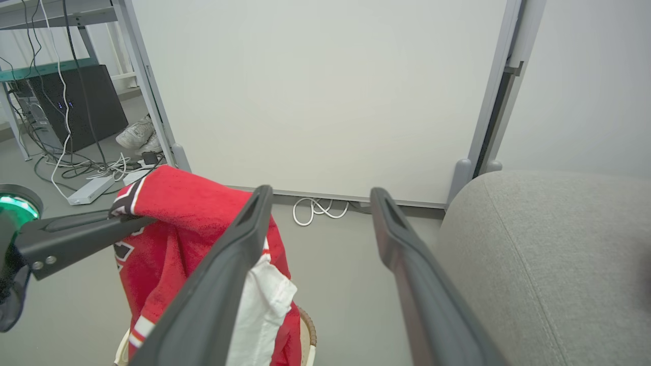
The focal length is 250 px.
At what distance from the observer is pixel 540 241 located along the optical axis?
0.284m

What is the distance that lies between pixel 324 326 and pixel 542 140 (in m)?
0.725

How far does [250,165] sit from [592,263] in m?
0.837

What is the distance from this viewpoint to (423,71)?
2.003ft

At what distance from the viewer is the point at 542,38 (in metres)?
0.521

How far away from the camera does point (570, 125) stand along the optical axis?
0.596 meters

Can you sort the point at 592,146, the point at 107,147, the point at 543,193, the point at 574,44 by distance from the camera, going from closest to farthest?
the point at 543,193
the point at 574,44
the point at 592,146
the point at 107,147

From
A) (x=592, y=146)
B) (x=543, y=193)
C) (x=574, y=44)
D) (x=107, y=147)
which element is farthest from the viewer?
(x=107, y=147)

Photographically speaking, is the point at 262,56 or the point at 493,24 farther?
the point at 262,56

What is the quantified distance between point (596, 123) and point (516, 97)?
0.214 meters

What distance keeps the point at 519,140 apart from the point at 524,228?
1.514 ft

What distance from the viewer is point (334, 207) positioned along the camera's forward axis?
3.011ft

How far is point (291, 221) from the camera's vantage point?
2.831 ft

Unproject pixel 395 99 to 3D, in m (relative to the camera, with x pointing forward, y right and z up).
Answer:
(0.658, 0.194, 0.217)

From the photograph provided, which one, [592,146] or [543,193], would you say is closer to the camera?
[543,193]

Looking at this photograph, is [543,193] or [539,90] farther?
[539,90]

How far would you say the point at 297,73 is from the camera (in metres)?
0.675

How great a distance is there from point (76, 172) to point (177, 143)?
2.877ft

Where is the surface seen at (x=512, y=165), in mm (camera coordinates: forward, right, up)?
(684, 536, 44)

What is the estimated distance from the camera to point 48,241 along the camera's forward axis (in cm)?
12.9

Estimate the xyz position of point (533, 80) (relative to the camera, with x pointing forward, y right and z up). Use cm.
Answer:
(56.7, 50.1, 23.9)

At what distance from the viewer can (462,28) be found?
548mm

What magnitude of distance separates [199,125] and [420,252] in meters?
0.900
